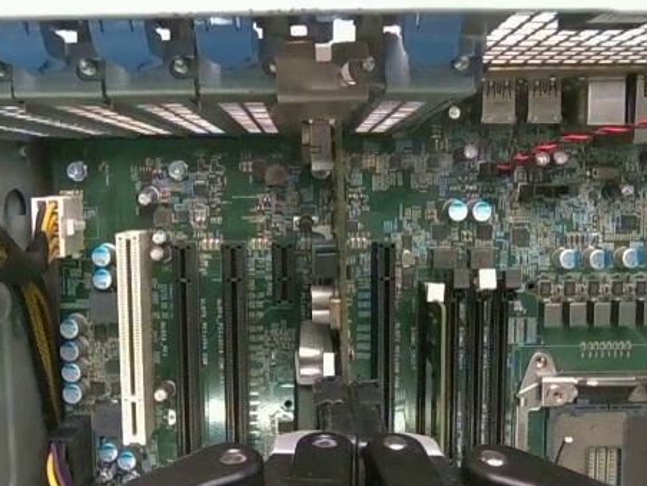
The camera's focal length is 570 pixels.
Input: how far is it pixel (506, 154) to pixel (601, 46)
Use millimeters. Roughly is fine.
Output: 66
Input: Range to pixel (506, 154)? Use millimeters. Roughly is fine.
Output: 232
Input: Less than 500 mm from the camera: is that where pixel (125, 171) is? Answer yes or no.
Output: yes
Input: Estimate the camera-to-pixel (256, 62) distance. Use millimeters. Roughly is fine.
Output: 118
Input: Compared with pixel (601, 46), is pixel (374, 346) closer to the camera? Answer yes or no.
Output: no
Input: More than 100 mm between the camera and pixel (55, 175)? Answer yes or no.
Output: yes
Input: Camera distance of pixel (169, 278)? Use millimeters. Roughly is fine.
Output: 233
